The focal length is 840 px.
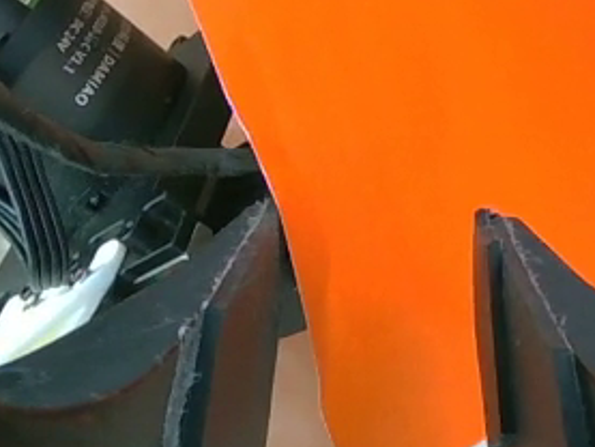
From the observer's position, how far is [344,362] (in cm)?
15.2

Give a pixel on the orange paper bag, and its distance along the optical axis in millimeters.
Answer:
(400, 3), 210 millimeters

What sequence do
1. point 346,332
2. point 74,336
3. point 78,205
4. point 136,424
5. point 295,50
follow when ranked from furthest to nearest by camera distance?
point 78,205 > point 295,50 > point 346,332 > point 74,336 > point 136,424

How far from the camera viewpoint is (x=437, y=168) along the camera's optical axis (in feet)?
0.619

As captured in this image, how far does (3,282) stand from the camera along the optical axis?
8.82 inches

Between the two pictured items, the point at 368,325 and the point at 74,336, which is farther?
the point at 368,325

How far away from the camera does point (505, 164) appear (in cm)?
21.0

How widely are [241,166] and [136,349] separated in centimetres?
11.2

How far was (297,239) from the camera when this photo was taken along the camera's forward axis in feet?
0.516

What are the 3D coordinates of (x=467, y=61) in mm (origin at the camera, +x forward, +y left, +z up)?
(220, -46, 44)

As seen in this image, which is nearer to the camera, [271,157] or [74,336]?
[74,336]

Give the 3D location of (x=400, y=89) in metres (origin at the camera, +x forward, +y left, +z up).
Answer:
(0.195, -0.024, 0.032)

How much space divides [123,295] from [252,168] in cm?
4.0

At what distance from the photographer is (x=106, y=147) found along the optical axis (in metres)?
0.185

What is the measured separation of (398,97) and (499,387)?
0.268 feet

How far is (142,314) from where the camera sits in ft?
0.322

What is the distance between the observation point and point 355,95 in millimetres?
182
